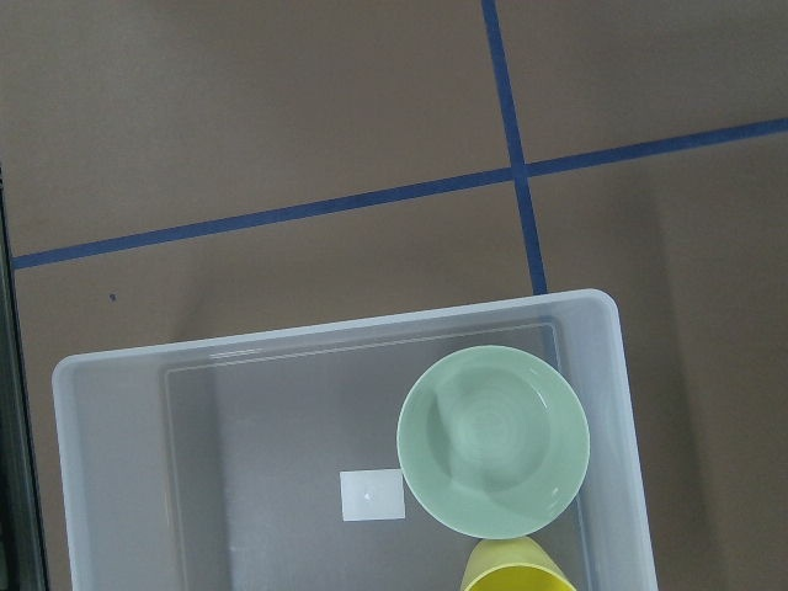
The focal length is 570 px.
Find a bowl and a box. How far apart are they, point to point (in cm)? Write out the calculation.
Bowl: at (493, 441), depth: about 40.1 cm
Box: at (112, 468), depth: about 42.3 cm
Gap in the image plane: about 27.9 cm
Depth gap = 42.3 - 40.1 = 2.2 cm
Distance = sqrt(gap in the image plane^2 + depth gap^2) = sqrt(27.9^2 + 2.2^2) = 28.0 cm
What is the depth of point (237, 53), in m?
0.439
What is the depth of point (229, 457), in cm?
42.1
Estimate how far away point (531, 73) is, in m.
0.416
